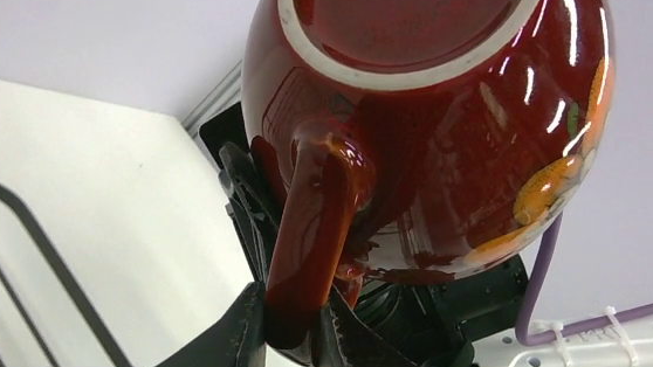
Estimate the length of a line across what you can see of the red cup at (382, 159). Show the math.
Actual span ≈ 8.9 cm
Edges: (254, 159), (592, 159)
Apparent span = 592 - 254 = 338 px
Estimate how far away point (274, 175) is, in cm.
13.2
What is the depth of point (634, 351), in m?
0.290
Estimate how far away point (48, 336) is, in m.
0.356
